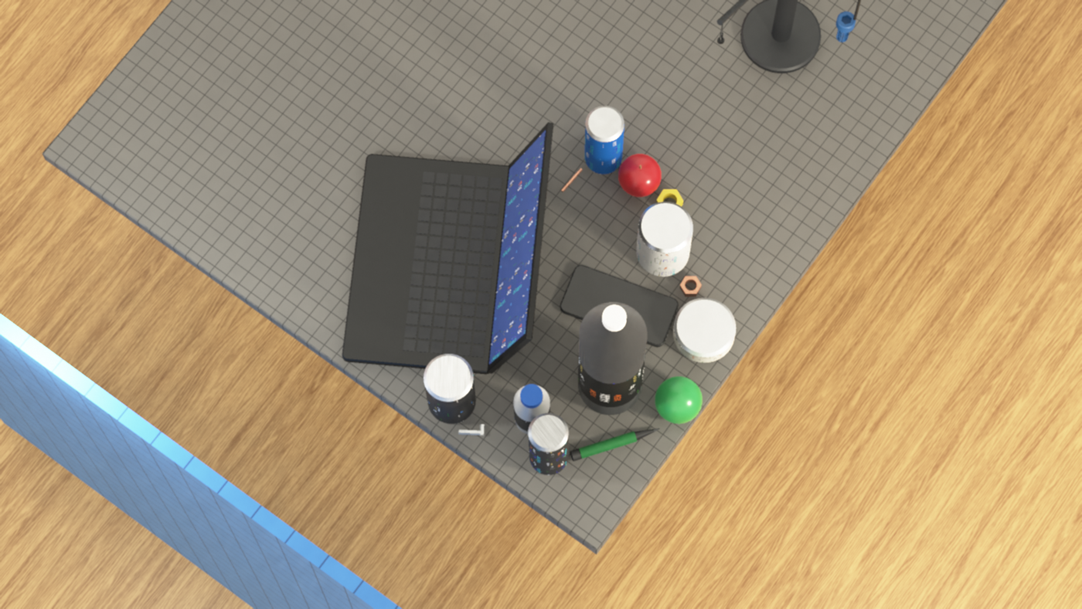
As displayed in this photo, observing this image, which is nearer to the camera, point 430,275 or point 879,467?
point 430,275

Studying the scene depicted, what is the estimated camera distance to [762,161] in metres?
3.71

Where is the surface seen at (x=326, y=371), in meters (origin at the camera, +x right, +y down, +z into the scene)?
(-0.351, 0.109, 4.308)

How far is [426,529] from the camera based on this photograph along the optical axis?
422.7cm

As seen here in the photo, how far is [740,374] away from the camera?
169.37 inches

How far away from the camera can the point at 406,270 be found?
3657 millimetres

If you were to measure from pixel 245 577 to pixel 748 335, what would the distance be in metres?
0.84

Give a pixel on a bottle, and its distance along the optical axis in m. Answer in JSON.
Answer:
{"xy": [611, 358], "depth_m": 3.371}

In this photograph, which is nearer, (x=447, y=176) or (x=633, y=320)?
(x=633, y=320)

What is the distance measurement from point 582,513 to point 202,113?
793mm

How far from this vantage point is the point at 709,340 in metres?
3.60

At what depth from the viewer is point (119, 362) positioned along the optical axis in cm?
431.5

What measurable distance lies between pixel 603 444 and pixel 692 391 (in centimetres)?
14.3

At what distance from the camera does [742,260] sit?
3670 millimetres

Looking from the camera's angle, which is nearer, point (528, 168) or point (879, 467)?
point (528, 168)

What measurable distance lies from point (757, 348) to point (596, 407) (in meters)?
0.79

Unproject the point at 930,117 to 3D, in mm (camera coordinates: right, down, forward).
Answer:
(657, -316, 4437)

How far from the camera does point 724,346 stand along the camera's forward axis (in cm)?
359.6
